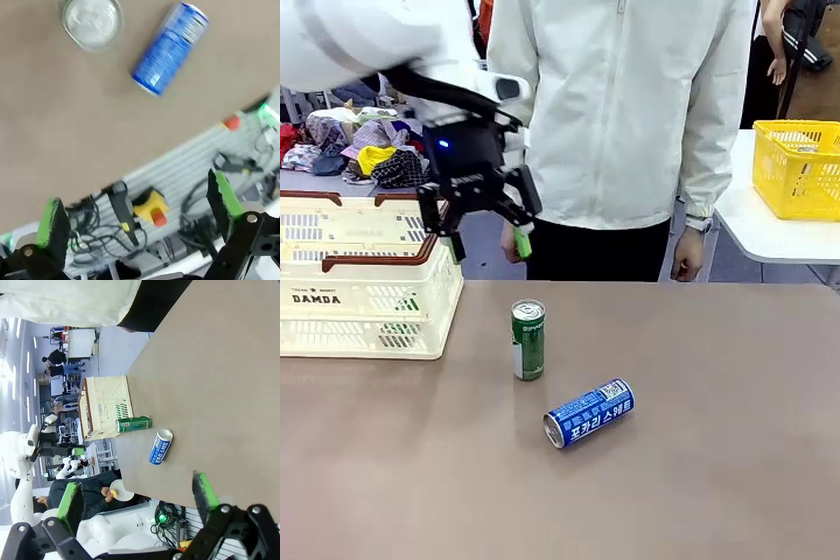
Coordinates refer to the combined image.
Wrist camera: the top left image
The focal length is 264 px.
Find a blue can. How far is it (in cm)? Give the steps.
Position in the image: (169, 48)
Edge pixels: (154, 38), (187, 59)
Size in the image = √((187 - 154)² + (59 - 38)²) = 39 px
Real size ≈ 5.5 cm
Depth = focal length · real size / size in the image = 264 · 5.5 / 39 = 37.2 cm
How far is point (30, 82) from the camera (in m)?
0.36
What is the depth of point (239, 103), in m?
0.50
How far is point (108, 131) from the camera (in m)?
0.44
